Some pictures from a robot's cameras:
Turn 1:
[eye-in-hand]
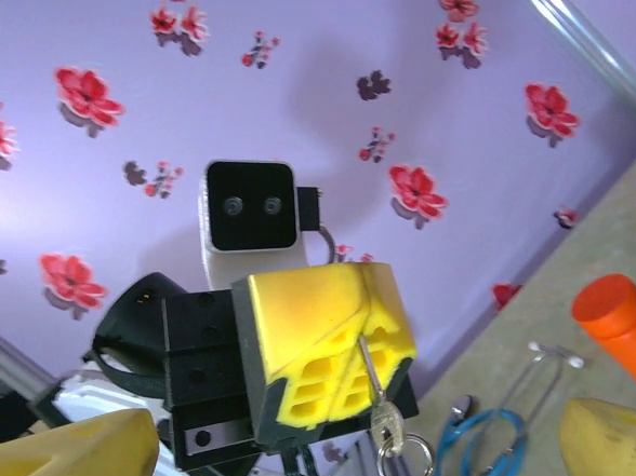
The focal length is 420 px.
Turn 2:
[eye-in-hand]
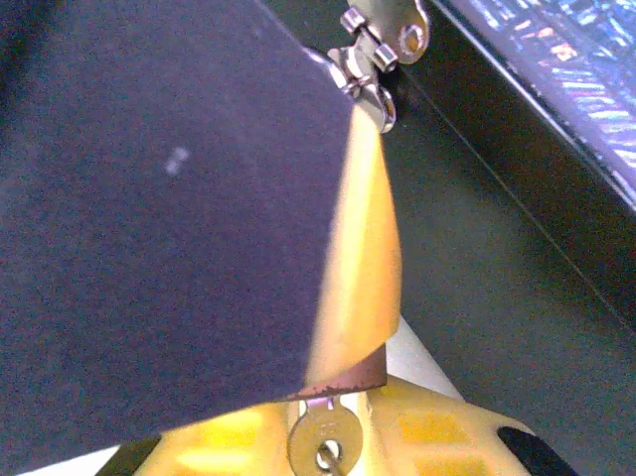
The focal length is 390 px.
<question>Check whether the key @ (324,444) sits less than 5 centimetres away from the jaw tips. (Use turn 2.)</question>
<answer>yes</answer>
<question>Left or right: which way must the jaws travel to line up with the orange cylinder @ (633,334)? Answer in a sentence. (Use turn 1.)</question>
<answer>Relative to the gripper, the orange cylinder @ (633,334) is on the right.</answer>
